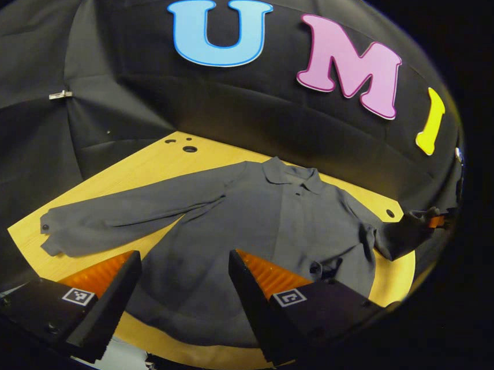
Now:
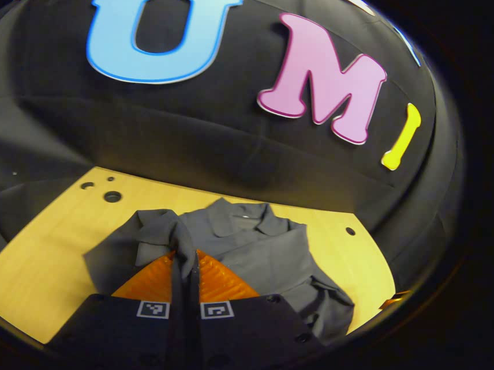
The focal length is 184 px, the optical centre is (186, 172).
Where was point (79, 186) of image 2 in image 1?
[163, 141]
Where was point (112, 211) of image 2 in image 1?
[188, 157]
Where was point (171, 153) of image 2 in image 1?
[238, 118]
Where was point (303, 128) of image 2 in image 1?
[336, 101]
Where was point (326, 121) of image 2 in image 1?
[354, 96]
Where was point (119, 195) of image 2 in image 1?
[195, 149]
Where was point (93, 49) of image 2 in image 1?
[178, 43]
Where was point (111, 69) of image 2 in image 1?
[194, 57]
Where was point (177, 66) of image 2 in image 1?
[238, 55]
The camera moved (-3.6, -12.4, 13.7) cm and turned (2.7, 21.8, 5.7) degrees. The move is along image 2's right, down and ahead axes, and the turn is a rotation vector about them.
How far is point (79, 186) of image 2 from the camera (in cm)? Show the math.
Same point in image 1: (163, 141)
Lens distortion: too large to triangulate
Depth: about 49.2 cm
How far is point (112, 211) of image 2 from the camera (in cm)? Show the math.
Same point in image 1: (188, 157)
Lens distortion: too large to triangulate
Depth: about 43.0 cm
